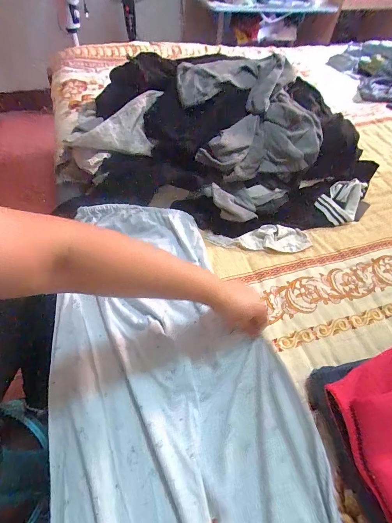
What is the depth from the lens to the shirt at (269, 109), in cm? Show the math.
Opposite edges: (178, 66), (315, 160)
Physical size across the line of sight ~ 39.9 cm
Apparent size = sqrt((315 - 178)**2 + (160 - 66)**2) = 166 px
Focal length ~ 280 px
Distance = focal length * physical size / apparent size = 280 * 39.9 / 166 = 67.3 cm
